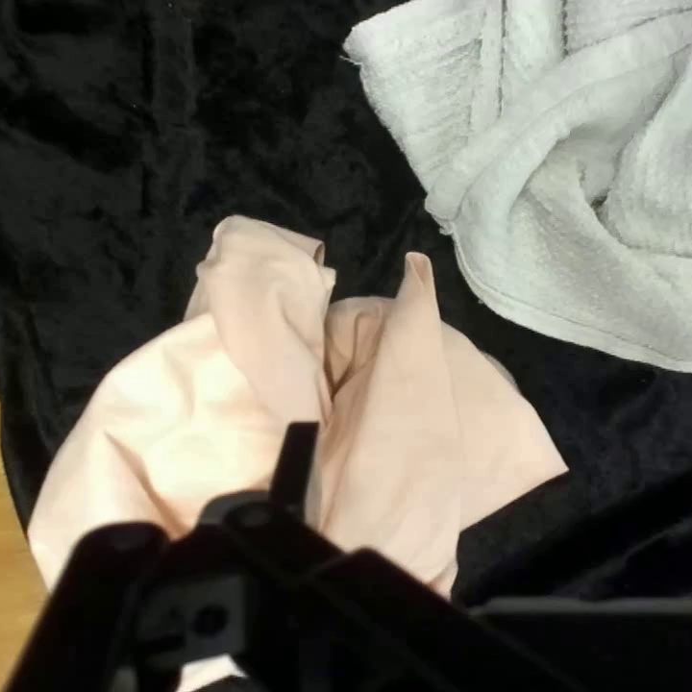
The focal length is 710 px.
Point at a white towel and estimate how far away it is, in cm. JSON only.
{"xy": [685, 157], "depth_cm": 24.2}
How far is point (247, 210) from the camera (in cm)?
30.5
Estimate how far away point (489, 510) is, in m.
0.307
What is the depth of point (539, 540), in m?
0.341
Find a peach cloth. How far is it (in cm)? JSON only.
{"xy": [275, 358], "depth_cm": 24.8}
